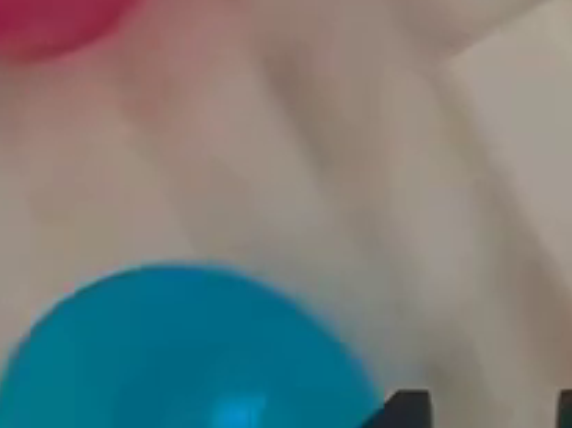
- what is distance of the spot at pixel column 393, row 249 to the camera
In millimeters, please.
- Somewhere near 268mm.
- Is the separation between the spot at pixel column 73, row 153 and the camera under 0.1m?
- No
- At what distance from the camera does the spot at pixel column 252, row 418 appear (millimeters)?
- The spot at pixel column 252, row 418 sits about 276mm away.
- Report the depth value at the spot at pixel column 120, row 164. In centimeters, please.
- 30.1cm, roughly.
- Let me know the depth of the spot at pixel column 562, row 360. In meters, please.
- It's 0.248m away.
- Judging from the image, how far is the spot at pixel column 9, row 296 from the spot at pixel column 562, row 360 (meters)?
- It comes to 0.180m.
